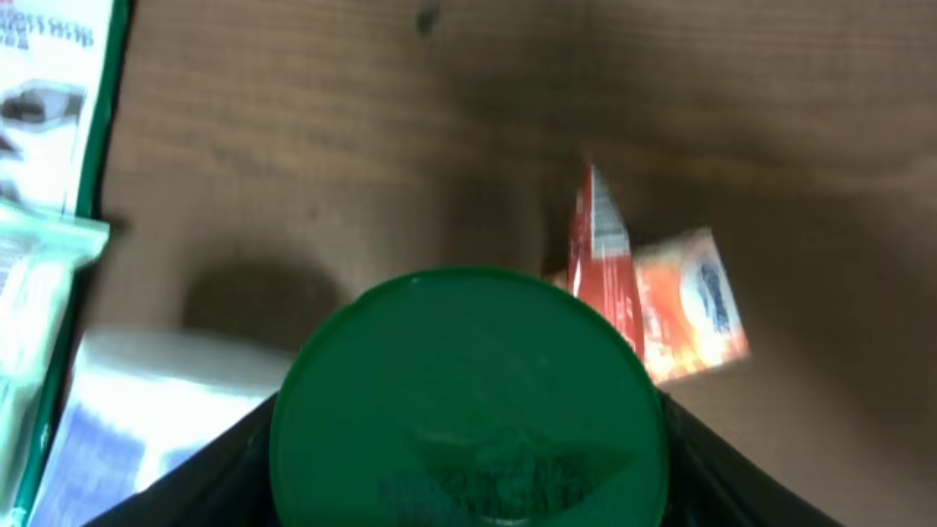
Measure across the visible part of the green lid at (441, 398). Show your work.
Actual span ≈ 6.1 cm
Edge pixels: (278, 398), (656, 398)
Apparent span = 656 − 278 = 378 px
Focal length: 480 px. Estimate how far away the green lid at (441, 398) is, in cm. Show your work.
Distance = focal length × actual span / apparent span = 480 × 6.1 / 378 = 7.7 cm
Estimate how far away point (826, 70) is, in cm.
24.7
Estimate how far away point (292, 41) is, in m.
0.231
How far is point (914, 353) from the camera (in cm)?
23.3
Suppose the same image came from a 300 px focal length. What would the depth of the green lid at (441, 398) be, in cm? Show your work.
Distance = focal length × actual span / apparent span = 300 × 6.1 / 378 = 4.8 cm
